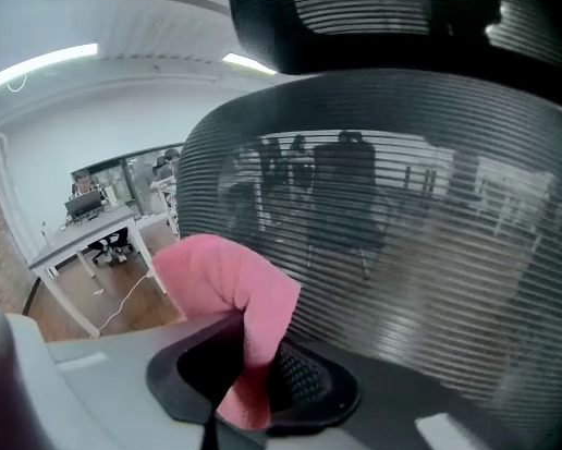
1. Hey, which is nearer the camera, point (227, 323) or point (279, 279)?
Point (227, 323).
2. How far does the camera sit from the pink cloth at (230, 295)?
About 9.6 centimetres.
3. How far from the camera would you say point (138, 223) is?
About 245.1 centimetres.
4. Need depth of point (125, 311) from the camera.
About 92.7 centimetres.
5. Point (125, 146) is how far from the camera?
About 201.0 centimetres.
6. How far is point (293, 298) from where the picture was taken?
About 9.8 centimetres.
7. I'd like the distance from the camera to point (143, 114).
About 206.7 centimetres.
